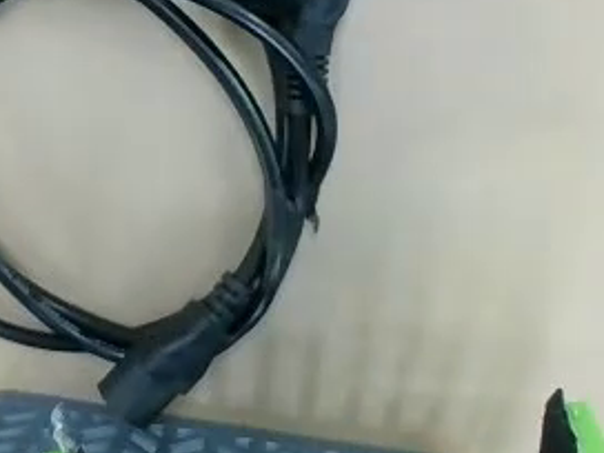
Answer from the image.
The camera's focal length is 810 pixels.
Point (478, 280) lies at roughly 276 mm from the camera.
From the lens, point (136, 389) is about 254 mm away.
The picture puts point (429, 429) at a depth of 295 mm.
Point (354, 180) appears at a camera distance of 266 mm.
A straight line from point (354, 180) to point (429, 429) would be 100 mm long.
